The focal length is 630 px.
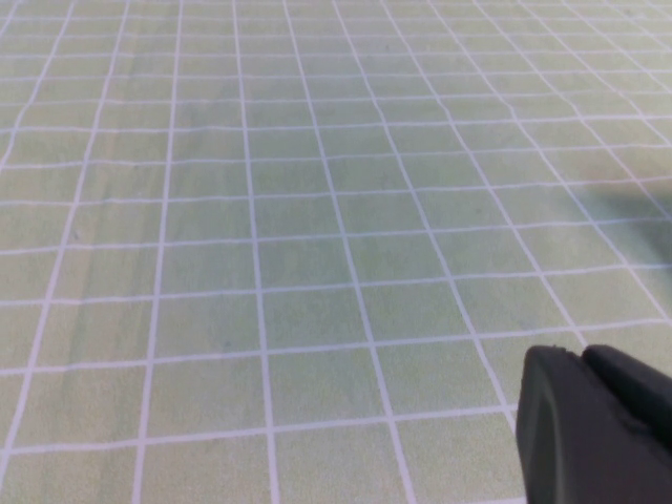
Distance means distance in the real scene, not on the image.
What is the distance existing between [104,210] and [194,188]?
0.05m

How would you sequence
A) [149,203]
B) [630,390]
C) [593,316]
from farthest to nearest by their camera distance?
[149,203], [593,316], [630,390]

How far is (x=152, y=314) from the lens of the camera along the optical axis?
0.30 m

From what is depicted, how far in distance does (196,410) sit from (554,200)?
246mm

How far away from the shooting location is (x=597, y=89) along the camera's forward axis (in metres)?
0.50

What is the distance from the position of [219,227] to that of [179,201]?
0.116 ft

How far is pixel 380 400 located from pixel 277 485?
0.184ft

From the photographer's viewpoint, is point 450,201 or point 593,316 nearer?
point 593,316

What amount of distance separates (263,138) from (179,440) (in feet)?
0.77

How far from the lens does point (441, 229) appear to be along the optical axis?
35.7 cm

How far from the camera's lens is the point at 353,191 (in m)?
0.38

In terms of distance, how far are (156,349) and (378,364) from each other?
0.10 meters

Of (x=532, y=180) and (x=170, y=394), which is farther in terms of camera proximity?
(x=532, y=180)

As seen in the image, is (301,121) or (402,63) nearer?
(301,121)

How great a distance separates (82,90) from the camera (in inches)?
18.24

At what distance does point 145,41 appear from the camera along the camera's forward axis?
1.751 feet

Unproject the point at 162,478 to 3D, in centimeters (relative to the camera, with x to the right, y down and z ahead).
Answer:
(-6.3, 8.0, 23.5)

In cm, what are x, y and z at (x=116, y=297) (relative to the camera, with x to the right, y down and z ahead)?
(-10.4, 1.7, 30.5)

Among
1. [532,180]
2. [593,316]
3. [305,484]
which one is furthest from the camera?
[532,180]

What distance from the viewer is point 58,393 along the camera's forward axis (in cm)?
26.2

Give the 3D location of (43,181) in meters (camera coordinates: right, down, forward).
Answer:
(-0.170, -0.047, 0.376)

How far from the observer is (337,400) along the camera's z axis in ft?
0.87

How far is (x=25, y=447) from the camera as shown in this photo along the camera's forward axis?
0.797 feet
